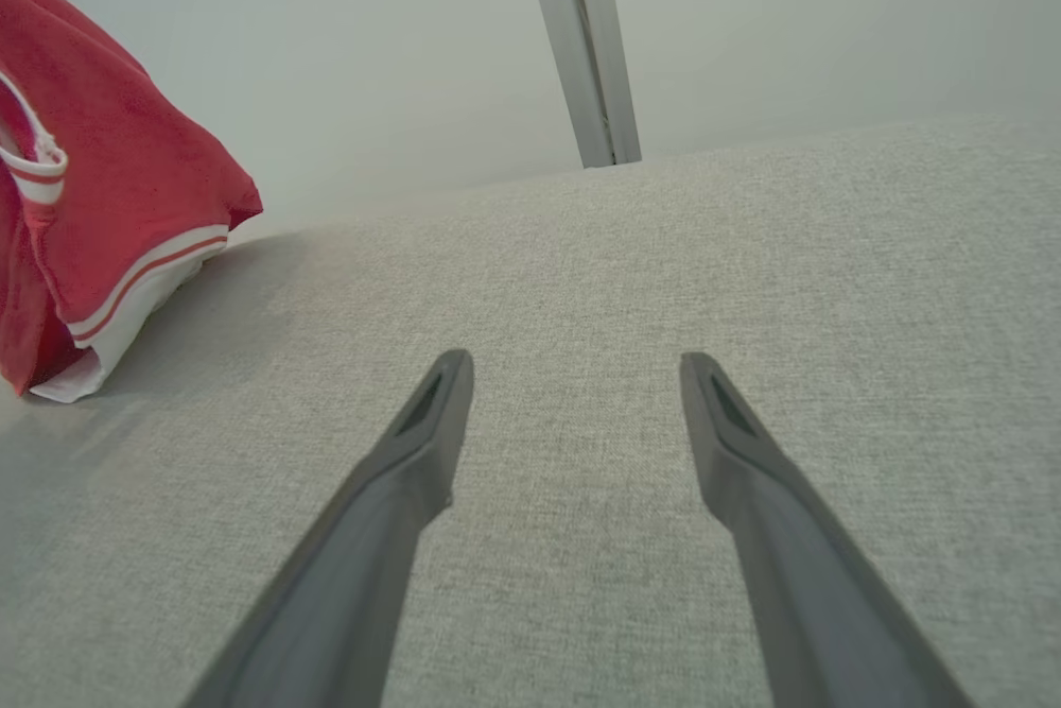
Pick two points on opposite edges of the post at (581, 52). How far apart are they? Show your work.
Real size ≈ 7.7 cm
Opposite edges: (554, 57), (622, 46)
Apparent size = √((622 − 554)² + (57 − 46)²) = 69 px
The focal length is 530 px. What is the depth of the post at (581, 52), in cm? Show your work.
Depth = focal length × real size ÷ apparent size = 530 × 7.7 ÷ 69 = 59.1 cm
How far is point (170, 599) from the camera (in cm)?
17.3
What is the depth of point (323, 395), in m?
0.228
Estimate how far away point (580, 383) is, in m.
0.191
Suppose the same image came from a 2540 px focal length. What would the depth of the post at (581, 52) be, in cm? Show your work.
Depth = focal length × real size ÷ apparent size = 2540 × 7.7 ÷ 69 = 283.4 cm
